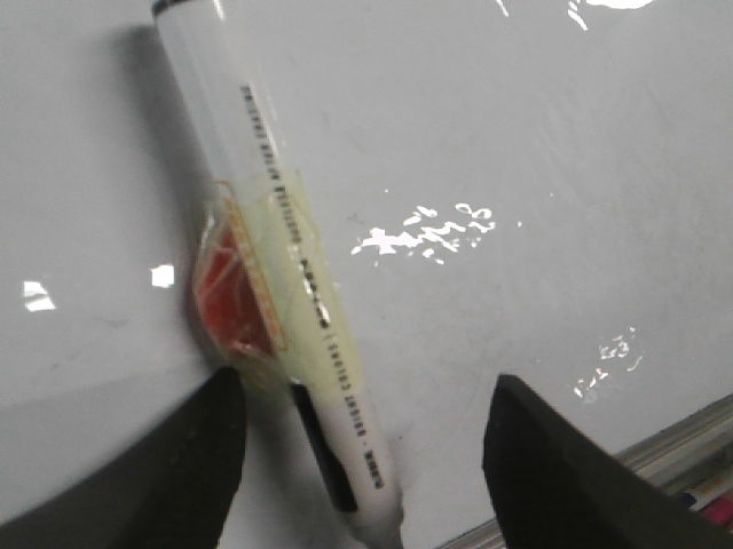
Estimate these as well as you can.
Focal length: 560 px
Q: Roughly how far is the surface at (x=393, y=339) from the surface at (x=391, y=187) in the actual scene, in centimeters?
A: 4.2
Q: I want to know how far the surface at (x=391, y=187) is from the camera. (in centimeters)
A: 15.3
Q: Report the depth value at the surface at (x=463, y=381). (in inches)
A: 6.8
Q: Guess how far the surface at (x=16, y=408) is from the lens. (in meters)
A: 0.111
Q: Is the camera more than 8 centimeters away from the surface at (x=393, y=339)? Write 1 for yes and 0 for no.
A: 1
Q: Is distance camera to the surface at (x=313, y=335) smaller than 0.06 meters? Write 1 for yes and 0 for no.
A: 0
